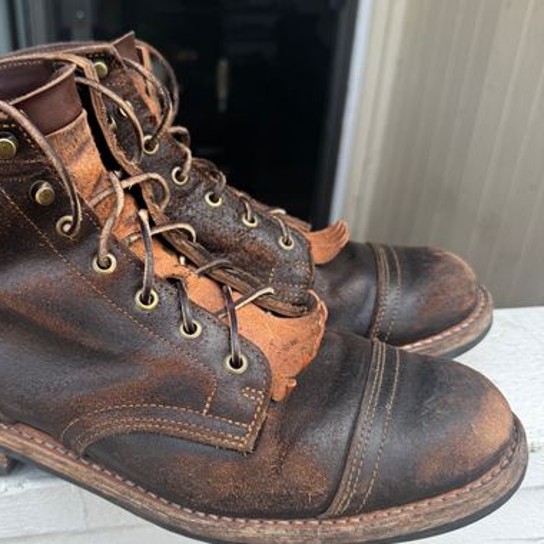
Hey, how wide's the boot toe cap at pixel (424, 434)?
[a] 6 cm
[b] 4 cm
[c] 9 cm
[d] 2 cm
[c]
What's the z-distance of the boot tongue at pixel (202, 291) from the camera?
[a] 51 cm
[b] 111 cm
[a]
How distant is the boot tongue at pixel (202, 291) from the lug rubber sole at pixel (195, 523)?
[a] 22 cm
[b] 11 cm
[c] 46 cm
[b]
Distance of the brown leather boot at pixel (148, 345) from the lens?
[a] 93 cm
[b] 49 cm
[b]
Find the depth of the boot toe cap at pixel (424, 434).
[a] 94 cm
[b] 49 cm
[b]
